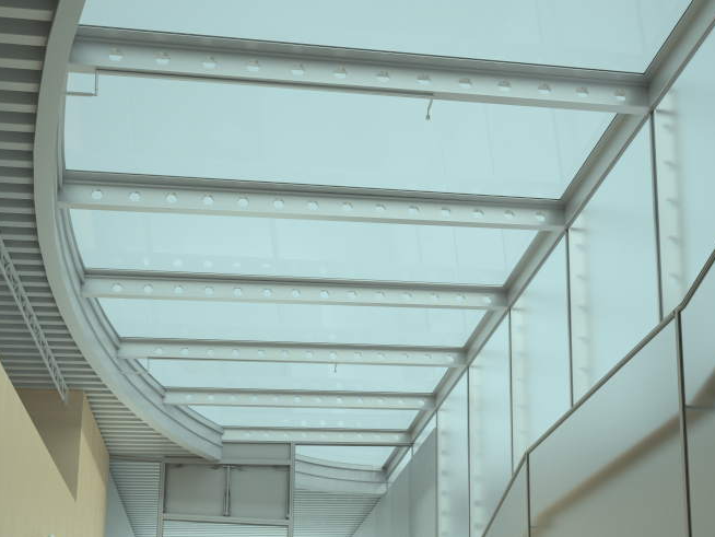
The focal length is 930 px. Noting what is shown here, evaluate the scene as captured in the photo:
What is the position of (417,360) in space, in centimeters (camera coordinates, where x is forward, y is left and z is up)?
(1207, -75, -111)

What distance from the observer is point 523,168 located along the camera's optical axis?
28.5ft

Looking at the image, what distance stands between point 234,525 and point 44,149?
8228mm

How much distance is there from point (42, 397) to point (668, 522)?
389 inches

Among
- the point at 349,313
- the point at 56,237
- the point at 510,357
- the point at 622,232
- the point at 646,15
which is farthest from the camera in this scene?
the point at 349,313

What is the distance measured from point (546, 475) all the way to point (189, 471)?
1100cm

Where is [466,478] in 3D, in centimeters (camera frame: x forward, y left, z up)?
(1156, -136, -252)

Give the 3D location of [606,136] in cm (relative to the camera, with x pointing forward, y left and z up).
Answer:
(830, -203, 102)

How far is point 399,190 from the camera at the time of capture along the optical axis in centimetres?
891

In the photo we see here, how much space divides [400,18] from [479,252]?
11.0 feet

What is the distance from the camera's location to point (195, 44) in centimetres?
718

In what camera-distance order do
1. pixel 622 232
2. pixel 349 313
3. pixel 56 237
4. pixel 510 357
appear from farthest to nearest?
pixel 349 313, pixel 510 357, pixel 56 237, pixel 622 232

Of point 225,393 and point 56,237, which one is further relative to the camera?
point 225,393

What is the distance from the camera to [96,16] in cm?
694

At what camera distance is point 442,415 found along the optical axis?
13269mm

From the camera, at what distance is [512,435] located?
390 inches

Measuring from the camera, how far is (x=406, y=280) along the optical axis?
1046 centimetres

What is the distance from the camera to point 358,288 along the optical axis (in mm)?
10467

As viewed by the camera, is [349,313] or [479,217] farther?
[349,313]

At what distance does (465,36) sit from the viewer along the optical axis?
7.24 m

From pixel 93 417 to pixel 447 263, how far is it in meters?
5.37

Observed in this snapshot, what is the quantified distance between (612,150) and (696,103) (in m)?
1.37

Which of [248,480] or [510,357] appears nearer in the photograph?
[510,357]
